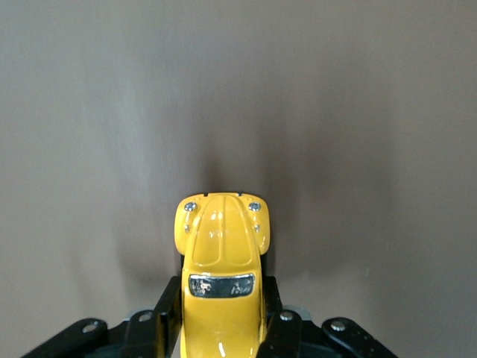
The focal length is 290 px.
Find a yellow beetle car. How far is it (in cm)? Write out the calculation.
Location: (220, 227)
Edges: (182, 275), (261, 275)
Span in the image = 261 - 182 = 79 px
Real span: about 3.7 cm
Depth = focal length * real span / span in the image = 290 * 3.7 / 79 = 13.6 cm
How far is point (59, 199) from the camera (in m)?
0.149
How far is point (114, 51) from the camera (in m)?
0.141
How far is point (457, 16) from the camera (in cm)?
14.9
